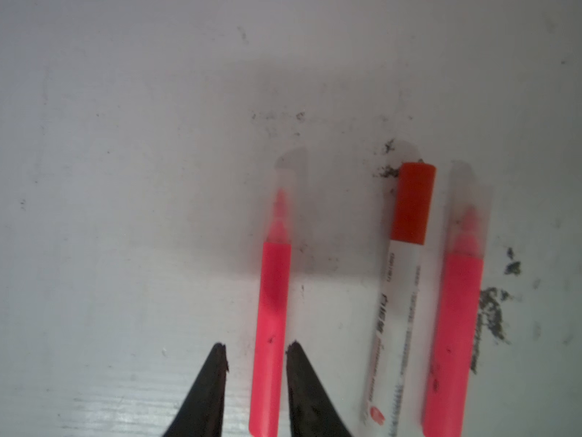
To be in line with the pink pen at column 270, row 302, the fingertips should slide 0.8 cm to the right.
Taken left-right from the claw, the red cap at column 411, row 204 is located 7.9 cm to the right.
Going by the hand-eye camera, the hand must shift toward the red cap at column 411, row 204 up.
The white pen at column 397, row 321 sits 7.6 cm from the gripper's fingertips.
Ignoring sideways offset, the red cap at column 411, row 204 is ahead of the fingertips along the approach axis by 5.0 cm.
The approach depth from the fingertips to the pink pen at column 270, row 302 is about 3.2 cm.
